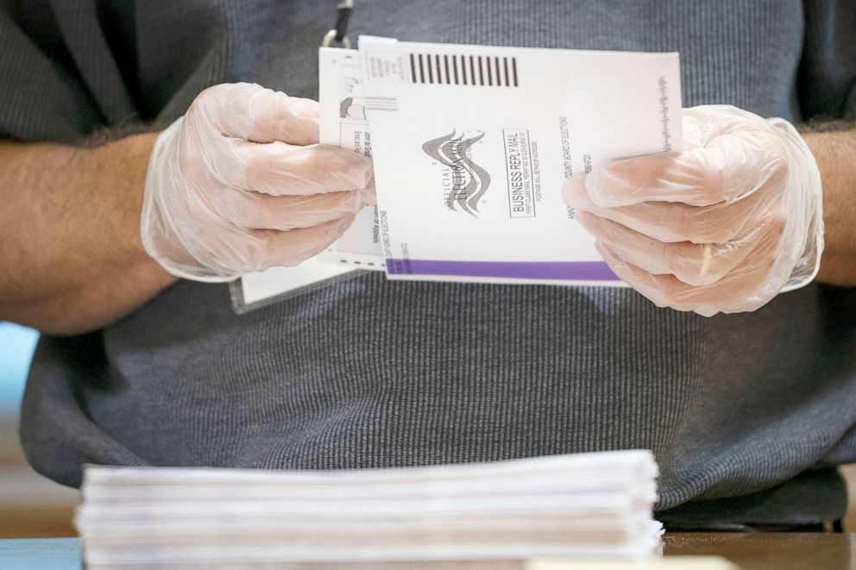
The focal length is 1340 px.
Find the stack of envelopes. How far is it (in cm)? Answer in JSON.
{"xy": [373, 510], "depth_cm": 49.2}
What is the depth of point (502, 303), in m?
0.814
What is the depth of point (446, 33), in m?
0.821
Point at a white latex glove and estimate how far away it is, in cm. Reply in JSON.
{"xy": [711, 214], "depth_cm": 71.8}
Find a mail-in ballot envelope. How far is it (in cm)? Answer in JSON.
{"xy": [504, 152], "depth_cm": 68.8}
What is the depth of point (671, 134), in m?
0.673
